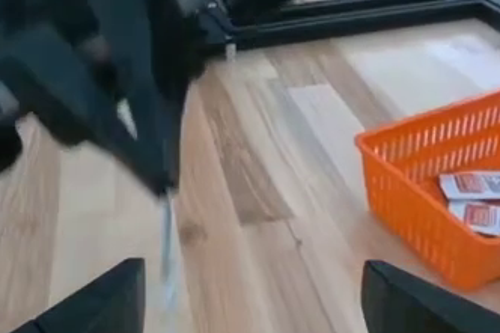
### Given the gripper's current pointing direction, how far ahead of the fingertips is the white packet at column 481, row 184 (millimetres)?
233 millimeters

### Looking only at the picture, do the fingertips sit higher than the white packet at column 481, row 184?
No

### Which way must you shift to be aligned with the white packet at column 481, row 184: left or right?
Right

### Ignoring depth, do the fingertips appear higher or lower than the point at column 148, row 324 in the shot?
Higher

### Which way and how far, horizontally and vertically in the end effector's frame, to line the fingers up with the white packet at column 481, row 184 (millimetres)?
Right: 182 millimeters, down: 60 millimeters

